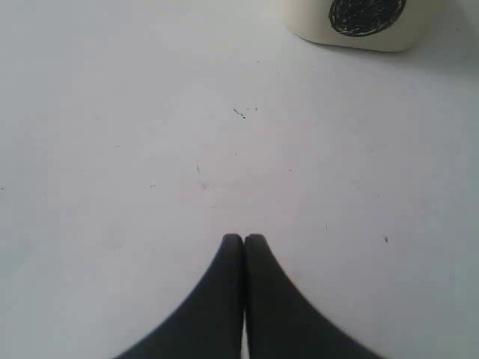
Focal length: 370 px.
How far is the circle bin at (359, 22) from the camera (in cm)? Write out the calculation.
Real size ≈ 13.9 cm
Edges: (287, 25), (427, 25)
Size in the image = 427 - 287 = 140 px
Distance = focal length · real size / size in the image = 370 · 13.9 / 140 = 36.7 cm
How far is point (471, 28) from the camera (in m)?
0.463
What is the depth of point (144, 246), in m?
0.232
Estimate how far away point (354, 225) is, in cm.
26.2
